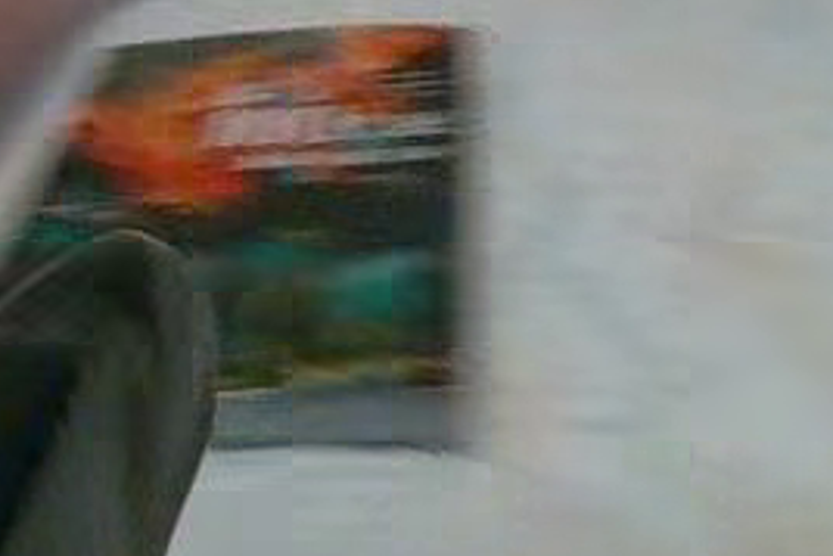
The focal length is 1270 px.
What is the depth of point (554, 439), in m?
0.338
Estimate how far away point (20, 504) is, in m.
0.064
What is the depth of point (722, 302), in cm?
38.1
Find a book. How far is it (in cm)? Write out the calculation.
Pixel: (275, 212)
Opposite edges: (23, 234), (464, 234)
Size in pixels = 464 - 23 = 441 px
True size ≈ 13.6 cm
Distance = focal length * true size / size in pixels = 1270 * 13.6 / 441 = 39.2 cm
